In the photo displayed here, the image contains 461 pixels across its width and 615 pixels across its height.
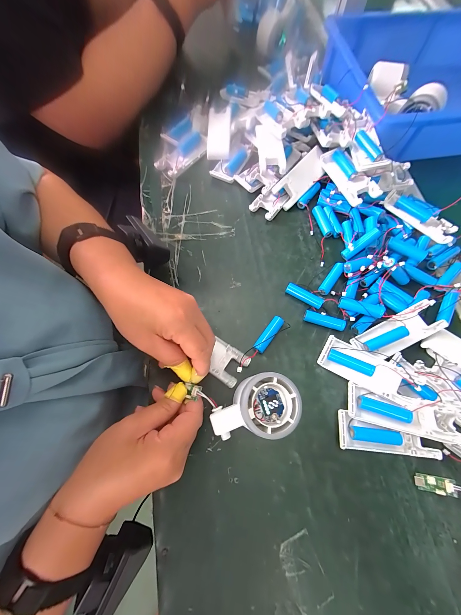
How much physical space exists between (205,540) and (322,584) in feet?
0.380

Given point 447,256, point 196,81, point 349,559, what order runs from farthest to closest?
point 196,81 → point 447,256 → point 349,559

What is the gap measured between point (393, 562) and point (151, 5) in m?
0.810

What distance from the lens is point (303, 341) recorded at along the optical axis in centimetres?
27.5

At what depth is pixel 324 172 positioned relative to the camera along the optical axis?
35.0 centimetres

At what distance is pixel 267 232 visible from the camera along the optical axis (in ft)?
1.123

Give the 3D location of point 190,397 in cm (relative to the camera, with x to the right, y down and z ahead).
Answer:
(-3.9, 9.3, 22.0)

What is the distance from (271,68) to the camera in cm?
48.1

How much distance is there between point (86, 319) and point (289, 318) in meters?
0.233

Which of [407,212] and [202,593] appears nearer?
[202,593]

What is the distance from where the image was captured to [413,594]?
177 mm

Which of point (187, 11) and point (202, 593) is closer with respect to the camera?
point (202, 593)

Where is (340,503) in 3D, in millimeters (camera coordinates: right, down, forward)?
(114, 203, 208)

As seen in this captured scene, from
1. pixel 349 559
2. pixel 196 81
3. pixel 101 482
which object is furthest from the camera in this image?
pixel 196 81

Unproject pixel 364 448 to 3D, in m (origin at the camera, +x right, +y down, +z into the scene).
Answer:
(0.147, 0.155, 0.223)

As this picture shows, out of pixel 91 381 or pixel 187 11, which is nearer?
pixel 91 381

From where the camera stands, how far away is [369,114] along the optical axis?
32.9 centimetres

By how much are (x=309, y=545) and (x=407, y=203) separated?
438mm

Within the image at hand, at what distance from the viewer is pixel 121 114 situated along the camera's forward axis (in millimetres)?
464

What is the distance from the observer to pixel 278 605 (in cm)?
17.9

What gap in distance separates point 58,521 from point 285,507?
197 mm

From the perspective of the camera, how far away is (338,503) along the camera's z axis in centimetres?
20.8

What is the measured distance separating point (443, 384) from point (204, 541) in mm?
307
